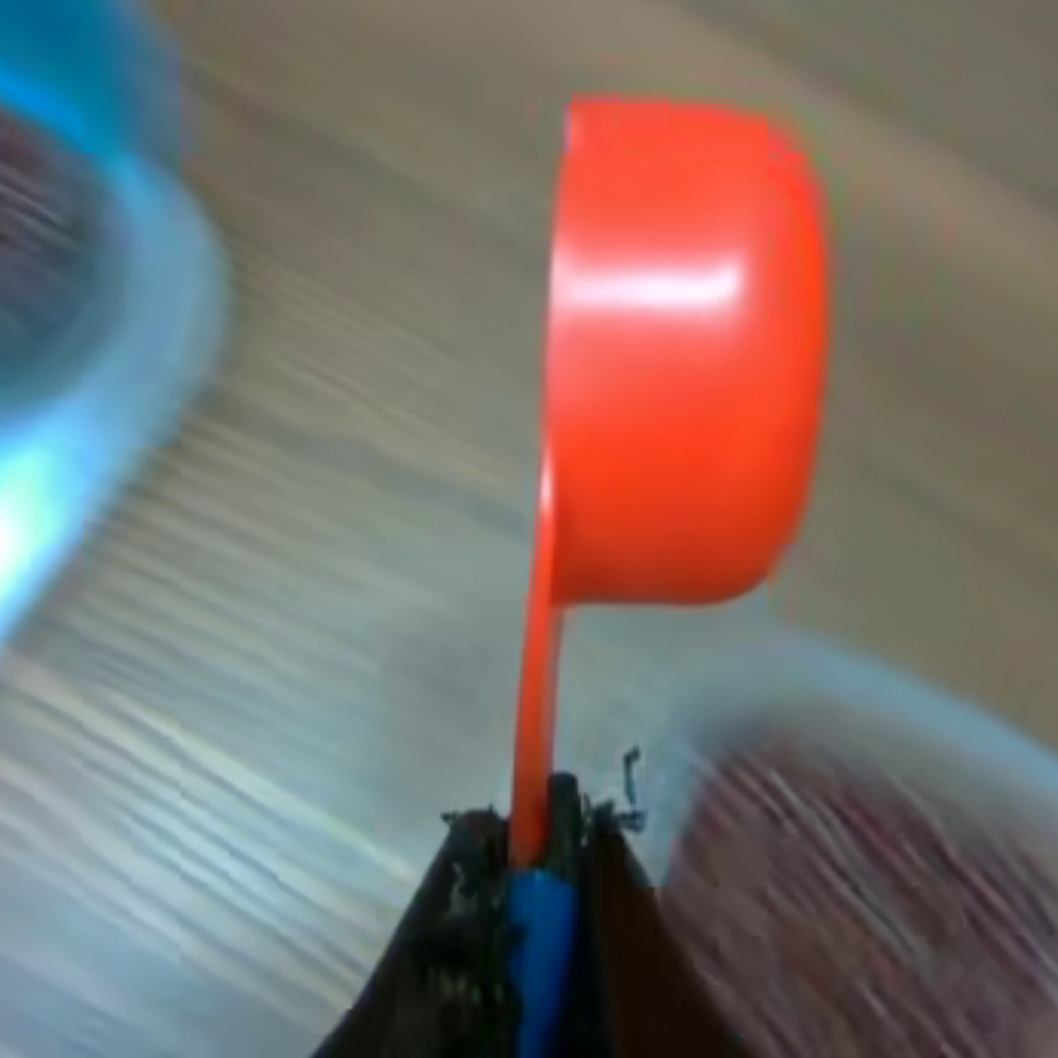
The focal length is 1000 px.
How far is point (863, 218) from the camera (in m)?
0.423
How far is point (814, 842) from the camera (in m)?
0.285
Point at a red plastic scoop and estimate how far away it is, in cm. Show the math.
Location: (689, 313)
Edge pixels: (541, 479), (804, 499)
Size in the image = √((804 - 541)² + (499 - 479)²) = 264 px
True size ≈ 2.8 cm
Depth = focal length × true size / size in the image = 1000 × 2.8 / 264 = 10.6 cm
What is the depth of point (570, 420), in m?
0.100
